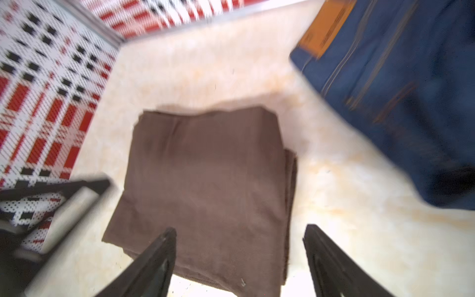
The alignment correction needed for the denim trousers at x=398, y=77 in the gripper's frame is 16.5 cm right and 7.1 cm up.
The estimated depth of the denim trousers at x=398, y=77 from the camera is 17.1 cm.
